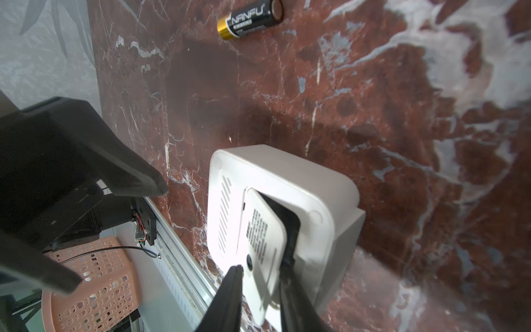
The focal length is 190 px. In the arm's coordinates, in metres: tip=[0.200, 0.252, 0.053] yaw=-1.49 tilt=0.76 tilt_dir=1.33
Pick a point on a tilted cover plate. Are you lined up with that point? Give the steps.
Tilted cover plate: pixel (259, 239)
Spot straight below the gripper: (261, 273)
Error right in the image ~ -0.003 m
Error up in the image ~ 0.015 m
Image right, in the arm's axes = (cos(yaw), sin(yaw)) = (cos(-1.49), sin(-1.49)) = (0.081, -0.997)
Image up, in the arm's axes = (-sin(yaw), cos(yaw)) = (0.997, 0.081)
Move = error right * image right + error up * image up = -0.003 * (0.081, -0.997) + 0.015 * (0.997, 0.081) = (0.015, 0.004) m
Goal = tip + move = (0.200, 0.252) + (0.015, 0.004) = (0.215, 0.256) m
Distance to move = sqrt(0.015**2 + 0.004**2) = 0.016 m
Lined up (within 0.02 m)? 0.016 < 0.02, so yes
